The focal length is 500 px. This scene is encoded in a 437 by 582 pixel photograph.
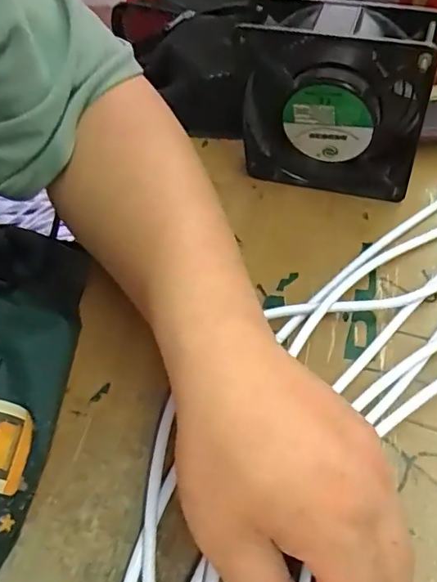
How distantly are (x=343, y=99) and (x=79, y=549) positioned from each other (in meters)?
0.291

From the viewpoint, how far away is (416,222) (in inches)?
13.37

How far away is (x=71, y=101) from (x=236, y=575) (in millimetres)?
242

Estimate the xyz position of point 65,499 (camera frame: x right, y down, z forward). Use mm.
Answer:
(-78, 109, 270)

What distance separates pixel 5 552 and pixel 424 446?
21.7 cm

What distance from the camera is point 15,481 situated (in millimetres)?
259

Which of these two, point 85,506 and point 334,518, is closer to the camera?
point 334,518

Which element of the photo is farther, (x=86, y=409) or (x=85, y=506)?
(x=86, y=409)

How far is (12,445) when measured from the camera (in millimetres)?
263

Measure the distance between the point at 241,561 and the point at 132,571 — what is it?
7.5cm

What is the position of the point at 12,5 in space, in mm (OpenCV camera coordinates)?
(-91, -129, 238)

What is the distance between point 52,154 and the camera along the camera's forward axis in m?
0.281

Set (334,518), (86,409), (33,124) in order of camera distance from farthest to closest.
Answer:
(86,409), (33,124), (334,518)

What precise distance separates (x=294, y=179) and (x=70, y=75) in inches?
6.84

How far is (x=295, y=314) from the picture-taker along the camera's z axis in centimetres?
30.5

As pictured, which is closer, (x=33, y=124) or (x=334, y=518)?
(x=334, y=518)

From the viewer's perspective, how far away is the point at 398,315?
0.984 ft

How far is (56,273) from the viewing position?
0.381m

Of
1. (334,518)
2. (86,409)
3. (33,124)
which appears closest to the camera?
(334,518)

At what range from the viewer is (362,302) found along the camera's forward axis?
11.79 inches

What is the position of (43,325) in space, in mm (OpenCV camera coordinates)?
(-102, 21, 310)

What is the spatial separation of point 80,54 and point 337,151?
0.556 feet

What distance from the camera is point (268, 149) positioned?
1.216ft
